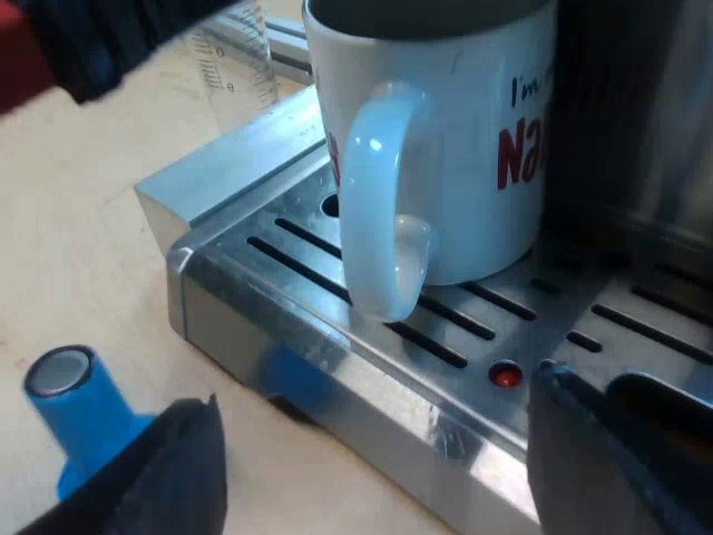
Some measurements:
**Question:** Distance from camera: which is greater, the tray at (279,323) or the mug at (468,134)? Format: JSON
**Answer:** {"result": "tray"}

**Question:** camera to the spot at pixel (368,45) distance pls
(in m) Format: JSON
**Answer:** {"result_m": 0.194}

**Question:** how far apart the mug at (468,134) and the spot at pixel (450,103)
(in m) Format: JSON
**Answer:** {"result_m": 0.013}

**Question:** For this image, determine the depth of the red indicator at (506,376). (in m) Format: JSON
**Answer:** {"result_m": 0.219}

